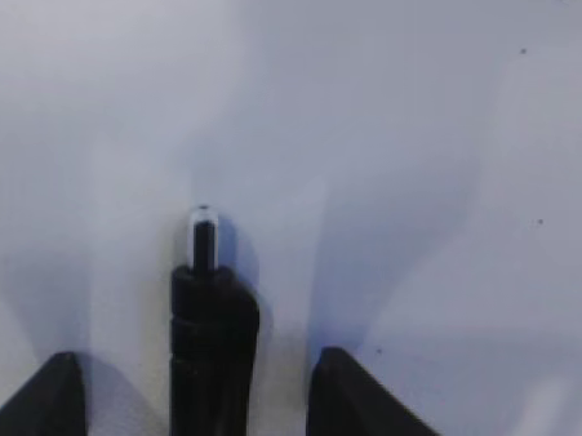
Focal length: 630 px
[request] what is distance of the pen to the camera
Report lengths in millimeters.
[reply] 112 mm.
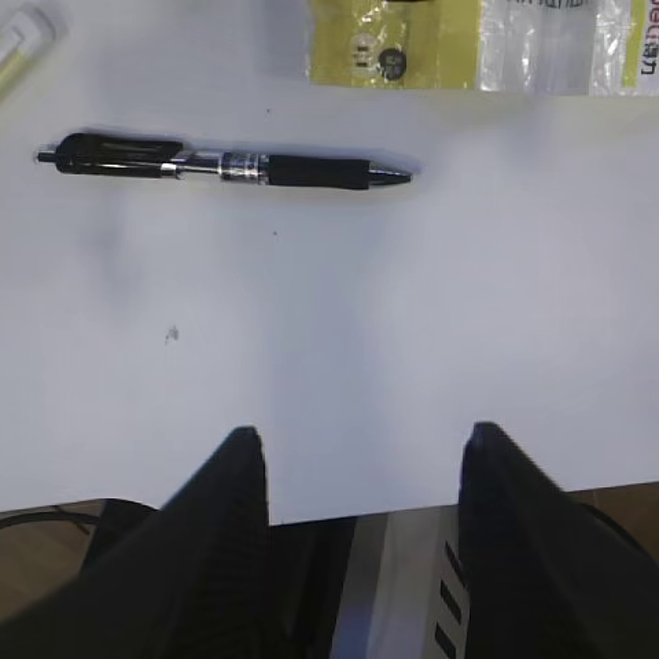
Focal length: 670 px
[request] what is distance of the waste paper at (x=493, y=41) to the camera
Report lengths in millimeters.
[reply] 227 mm.
